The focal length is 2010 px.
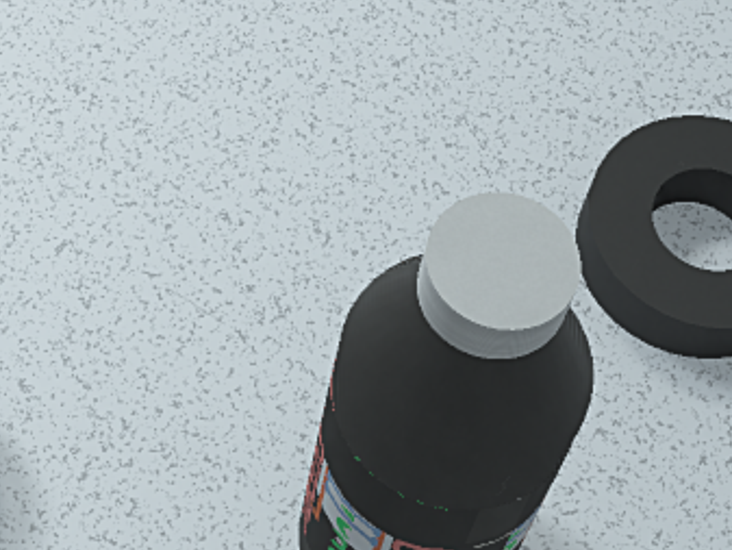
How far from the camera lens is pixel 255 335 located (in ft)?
1.799

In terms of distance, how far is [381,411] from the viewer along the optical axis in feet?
1.369

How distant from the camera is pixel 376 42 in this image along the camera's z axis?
1.959 ft

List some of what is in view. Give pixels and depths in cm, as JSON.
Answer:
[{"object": "bottle", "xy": [446, 420], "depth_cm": 41.0}]

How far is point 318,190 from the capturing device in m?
0.572

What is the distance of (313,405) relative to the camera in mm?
541
